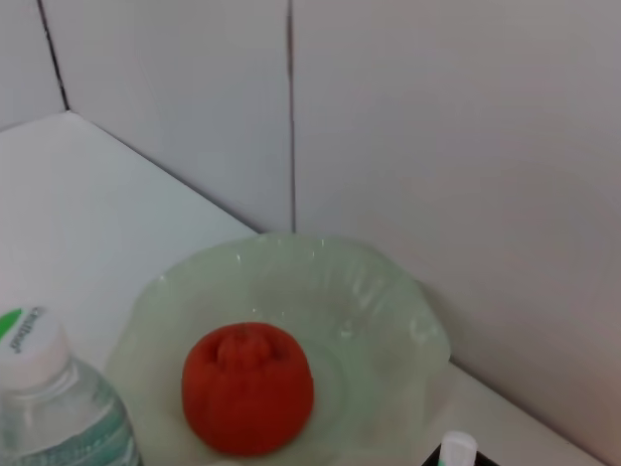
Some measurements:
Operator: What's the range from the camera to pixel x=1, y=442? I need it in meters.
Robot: 0.261 meters or so.
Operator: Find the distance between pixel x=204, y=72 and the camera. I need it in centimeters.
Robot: Pixel x=204, y=72 sits about 52.6 centimeters away.
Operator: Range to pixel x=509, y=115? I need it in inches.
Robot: Maybe 13.0 inches.
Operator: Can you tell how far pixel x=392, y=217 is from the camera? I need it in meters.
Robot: I'd estimate 0.435 meters.
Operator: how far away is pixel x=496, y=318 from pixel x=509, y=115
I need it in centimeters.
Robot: Just about 14.2 centimeters.
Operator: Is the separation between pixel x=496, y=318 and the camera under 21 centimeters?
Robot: no
